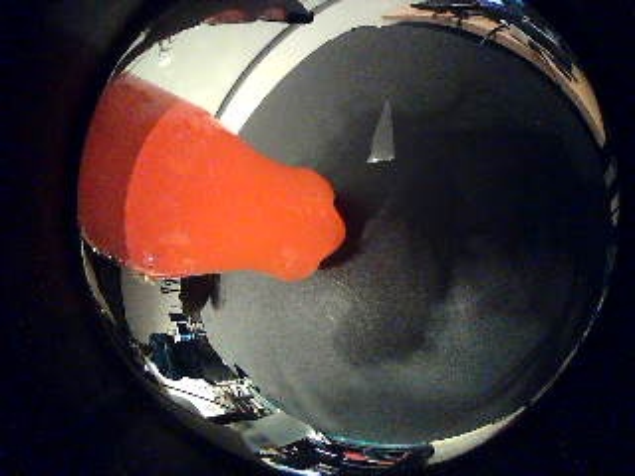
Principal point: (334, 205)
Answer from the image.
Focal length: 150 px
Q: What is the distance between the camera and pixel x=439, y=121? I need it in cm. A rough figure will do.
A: 9 centimeters.
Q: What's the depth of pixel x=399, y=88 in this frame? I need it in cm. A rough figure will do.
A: 12 centimeters.
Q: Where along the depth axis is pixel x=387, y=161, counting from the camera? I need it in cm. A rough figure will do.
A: 10 centimeters.
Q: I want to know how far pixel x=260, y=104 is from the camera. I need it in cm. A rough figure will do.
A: 52 centimeters.
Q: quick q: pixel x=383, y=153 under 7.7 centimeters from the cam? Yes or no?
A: No.
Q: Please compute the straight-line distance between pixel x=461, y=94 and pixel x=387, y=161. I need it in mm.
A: 86 millimeters.
